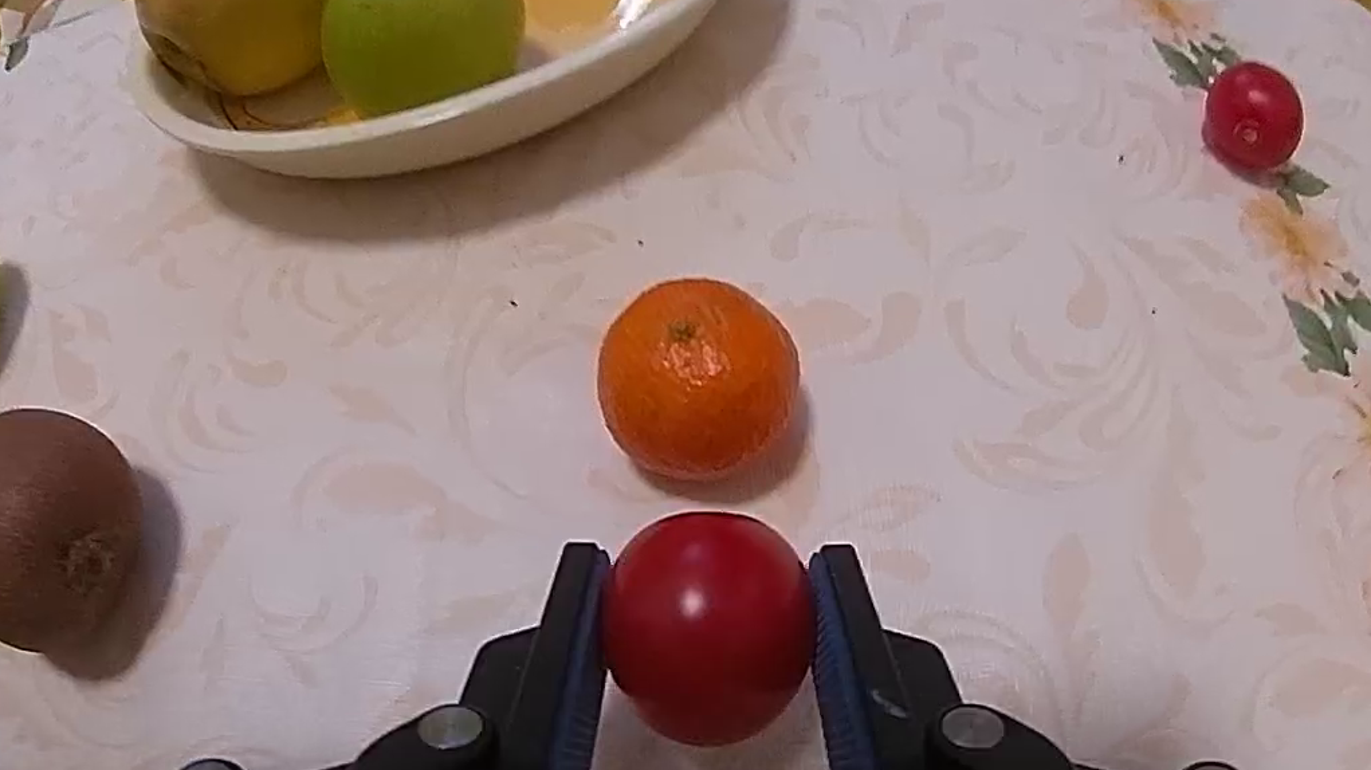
After rotating the image a quarter turn to the right, would the green apple sit above or below the small red fruit near (710, 628)?
Answer: Above.
Which direction should a lid resting on the small red fruit near (710, 628) be shifted in the image to cover the green apple instead, right or left?
Answer: Left.
Discarding the one that sits lower in the picture, which of the green apple or the mandarin near (698, 378) is kept?
Answer: The green apple.
Raising the minimum range of a depth filter until one of the small red fruit near (710, 628) or the green apple is dropped, which goes first?
Answer: The small red fruit.
